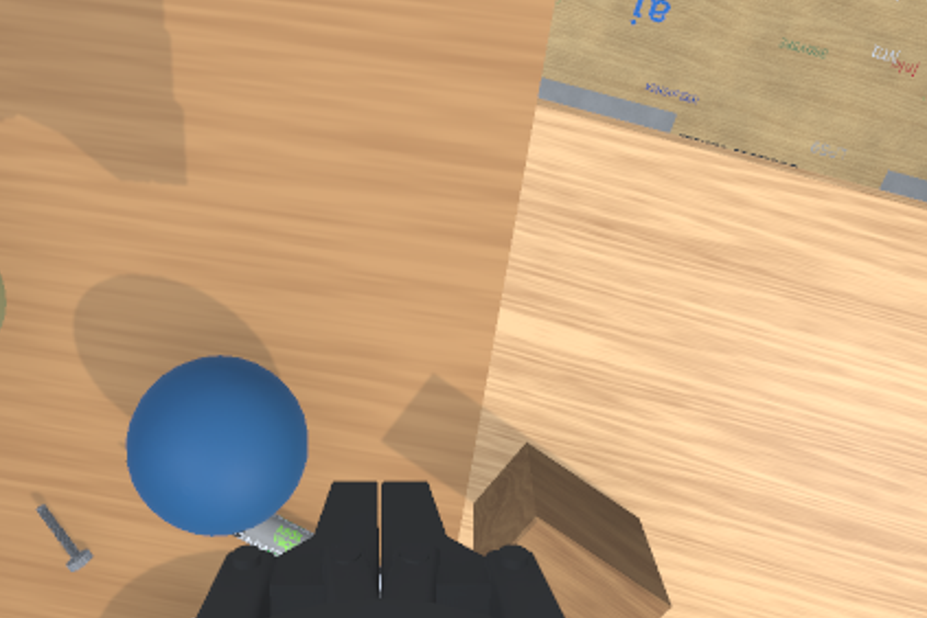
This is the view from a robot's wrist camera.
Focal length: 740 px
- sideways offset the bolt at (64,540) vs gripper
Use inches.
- left: 4.8 inches
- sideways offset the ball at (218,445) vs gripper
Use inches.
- left: 1.8 inches
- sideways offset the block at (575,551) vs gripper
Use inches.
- right: 2.2 inches
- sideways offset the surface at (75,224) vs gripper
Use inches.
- left: 4.0 inches
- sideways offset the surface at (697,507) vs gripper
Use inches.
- right: 4.3 inches
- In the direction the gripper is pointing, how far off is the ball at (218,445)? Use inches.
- 2.5 inches
